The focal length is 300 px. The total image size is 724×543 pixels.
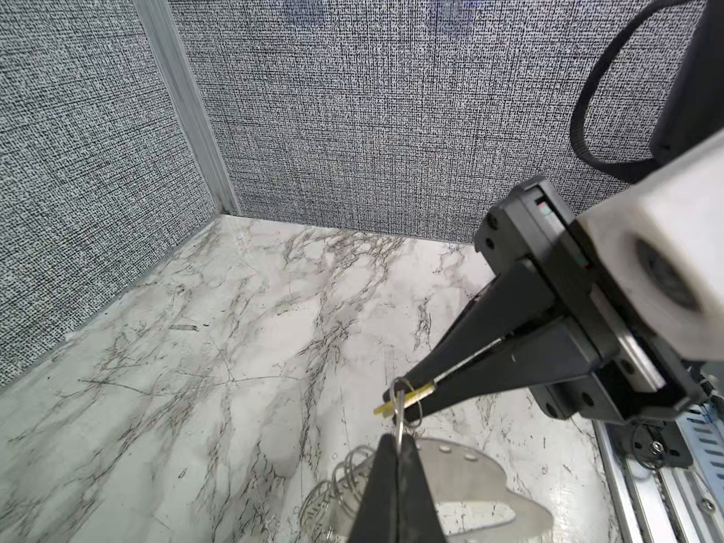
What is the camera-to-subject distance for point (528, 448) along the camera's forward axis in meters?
0.30

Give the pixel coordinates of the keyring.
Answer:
[418, 410]

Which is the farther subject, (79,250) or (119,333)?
(79,250)

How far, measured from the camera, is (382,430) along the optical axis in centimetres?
33.5

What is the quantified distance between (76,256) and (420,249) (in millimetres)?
557

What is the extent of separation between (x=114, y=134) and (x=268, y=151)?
24.5 centimetres

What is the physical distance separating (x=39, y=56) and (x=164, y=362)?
41.6 centimetres

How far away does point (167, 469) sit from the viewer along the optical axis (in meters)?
0.33

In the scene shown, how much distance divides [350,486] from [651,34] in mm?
619

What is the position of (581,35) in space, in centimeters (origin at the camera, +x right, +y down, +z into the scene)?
(31.8, -31.9, 41.3)

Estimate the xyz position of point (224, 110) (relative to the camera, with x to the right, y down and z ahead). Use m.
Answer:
(-0.272, -0.303, 0.652)

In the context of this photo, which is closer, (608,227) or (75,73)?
(608,227)

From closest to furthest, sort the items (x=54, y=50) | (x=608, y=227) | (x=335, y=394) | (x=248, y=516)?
(x=608, y=227) → (x=248, y=516) → (x=335, y=394) → (x=54, y=50)

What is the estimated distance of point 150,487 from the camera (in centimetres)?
32.2

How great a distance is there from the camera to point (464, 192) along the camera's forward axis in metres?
0.59

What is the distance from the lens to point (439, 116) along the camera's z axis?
53.2 cm

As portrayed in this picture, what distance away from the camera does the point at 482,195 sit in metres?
0.59

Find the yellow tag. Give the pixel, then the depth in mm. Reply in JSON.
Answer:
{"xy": [387, 407], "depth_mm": 129}

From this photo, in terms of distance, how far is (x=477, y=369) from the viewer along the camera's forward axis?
0.11m
